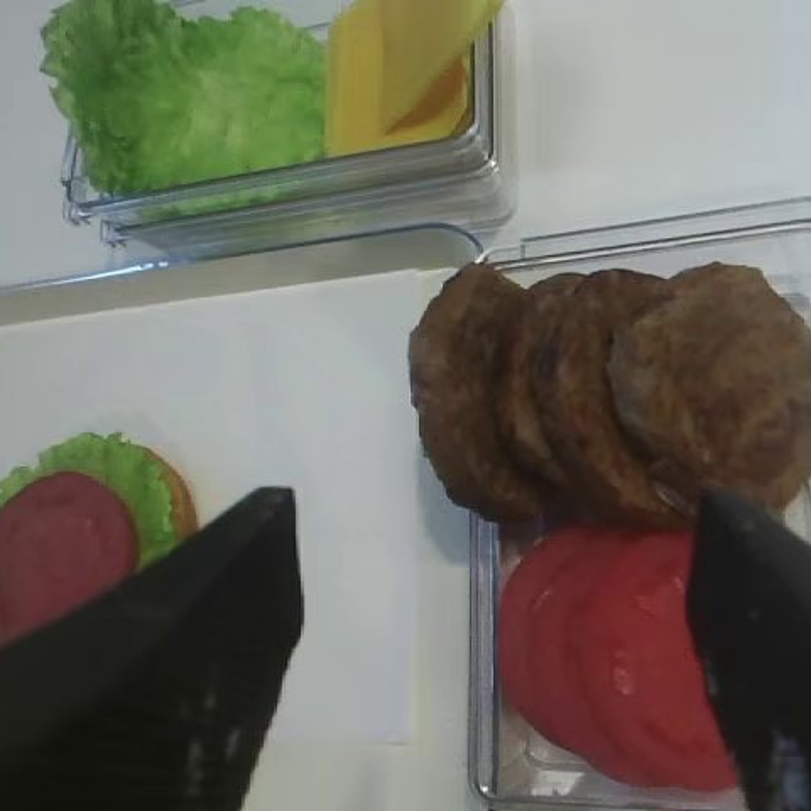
Q: Suppose the hamburger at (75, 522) is dragged straight away from the brown patty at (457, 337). Which way does it move in the camera's view, left or right?
A: left
Q: If the arm carries something sideways from the brown patty to the hamburger, which direction does it move across the picture, left or right?
A: left
